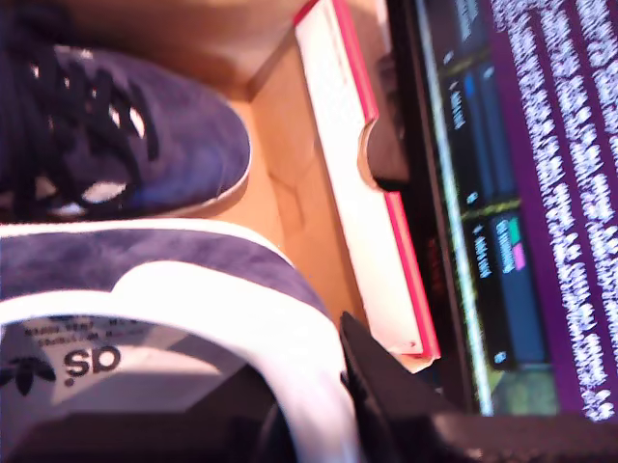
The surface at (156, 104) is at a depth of 22.1cm.
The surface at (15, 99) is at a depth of 16.8cm.
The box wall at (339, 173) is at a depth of 25.1cm.
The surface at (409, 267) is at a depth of 21.8cm.
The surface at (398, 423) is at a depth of 7.1cm.
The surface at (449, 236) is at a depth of 23.1cm.
